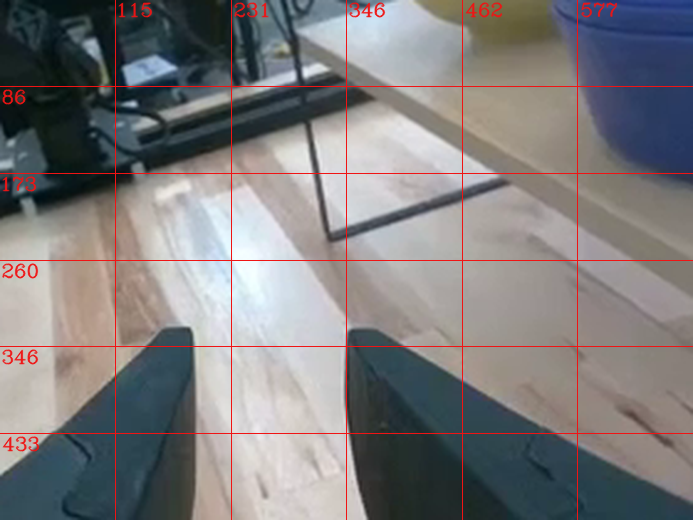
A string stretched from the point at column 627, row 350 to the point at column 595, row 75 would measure 0.215 m.
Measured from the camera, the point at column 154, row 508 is 0.068 m away.
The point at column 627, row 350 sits 0.425 m from the camera.
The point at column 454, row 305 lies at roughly 0.481 m from the camera.
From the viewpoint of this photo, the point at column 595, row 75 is 0.243 m away.
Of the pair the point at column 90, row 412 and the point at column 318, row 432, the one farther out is the point at column 318, row 432.
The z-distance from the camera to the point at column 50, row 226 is 0.688 m.
